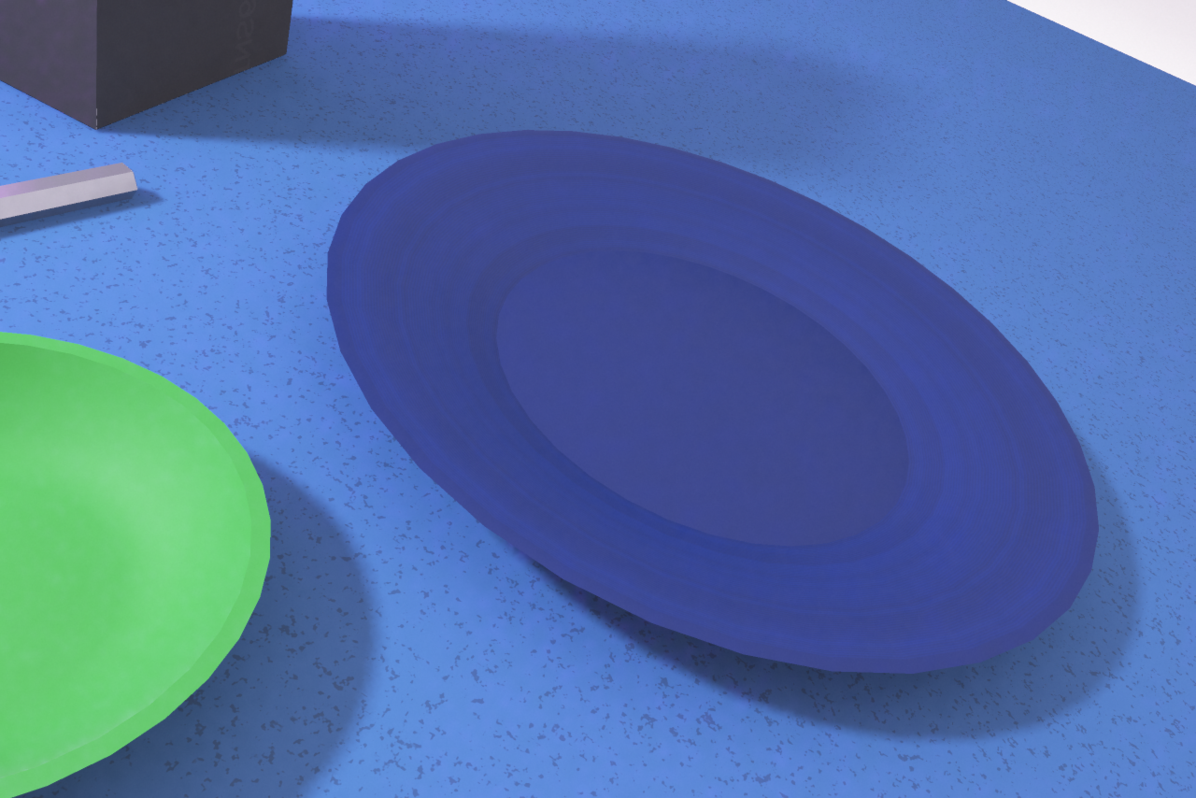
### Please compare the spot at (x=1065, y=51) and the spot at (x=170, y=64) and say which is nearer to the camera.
spot at (x=170, y=64)

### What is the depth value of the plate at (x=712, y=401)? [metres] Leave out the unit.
0.259

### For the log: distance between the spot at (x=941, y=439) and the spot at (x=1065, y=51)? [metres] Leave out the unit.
0.521

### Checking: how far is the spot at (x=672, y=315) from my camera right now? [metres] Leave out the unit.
0.284

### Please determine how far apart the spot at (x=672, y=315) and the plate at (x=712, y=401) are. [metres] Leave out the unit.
0.035

